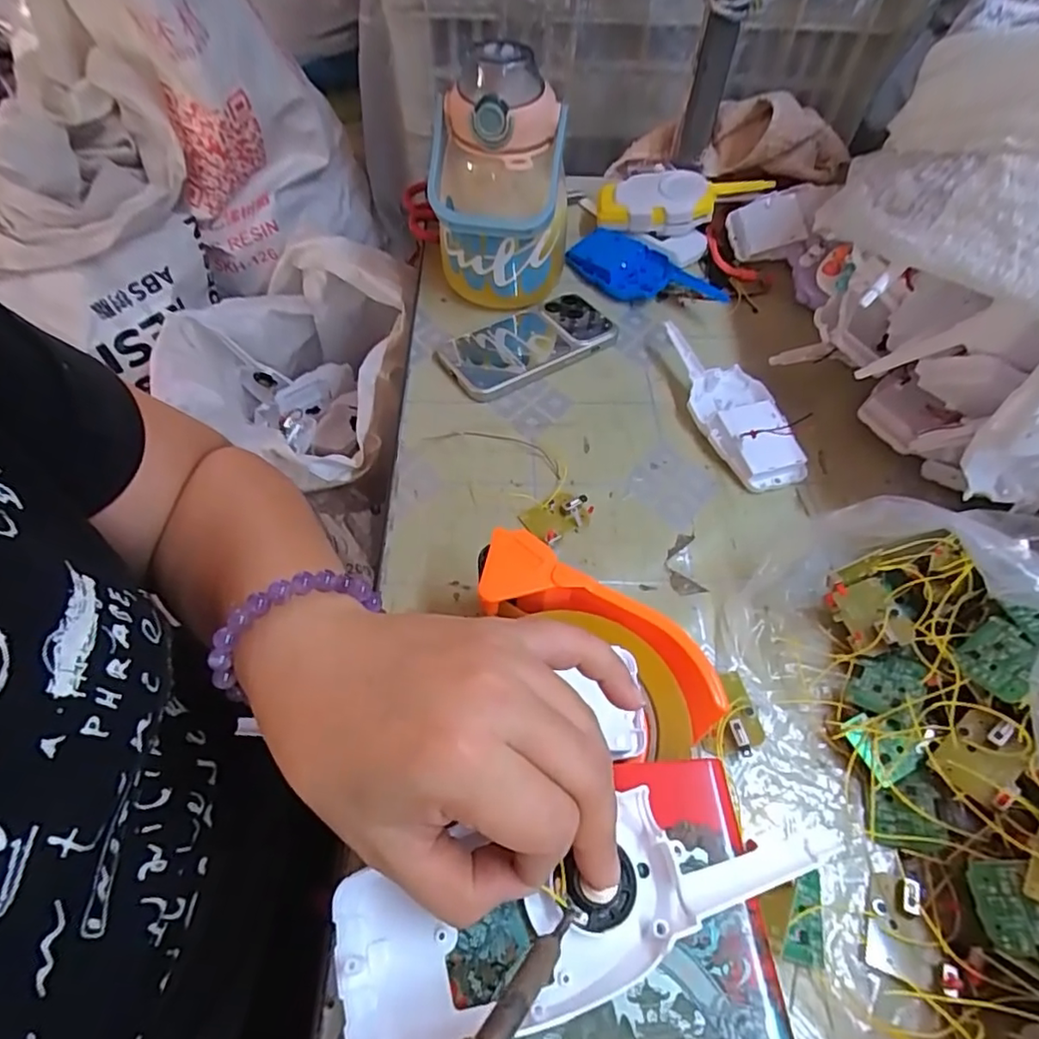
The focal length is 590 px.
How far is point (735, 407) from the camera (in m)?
0.442
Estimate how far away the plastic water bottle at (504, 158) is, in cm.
48.0
